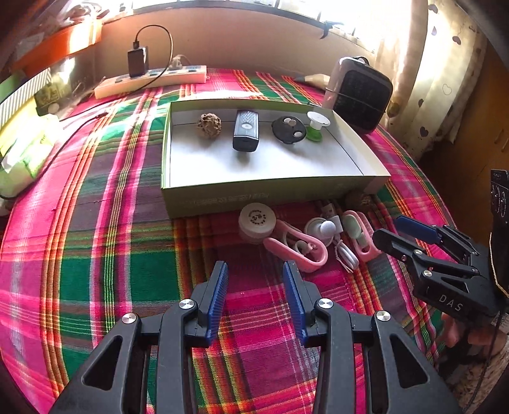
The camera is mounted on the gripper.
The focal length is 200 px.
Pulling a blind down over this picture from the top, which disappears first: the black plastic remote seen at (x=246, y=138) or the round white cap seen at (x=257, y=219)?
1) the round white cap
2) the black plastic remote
2) the black plastic remote
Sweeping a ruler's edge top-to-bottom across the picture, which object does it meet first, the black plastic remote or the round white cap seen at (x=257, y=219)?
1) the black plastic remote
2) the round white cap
1) the black plastic remote
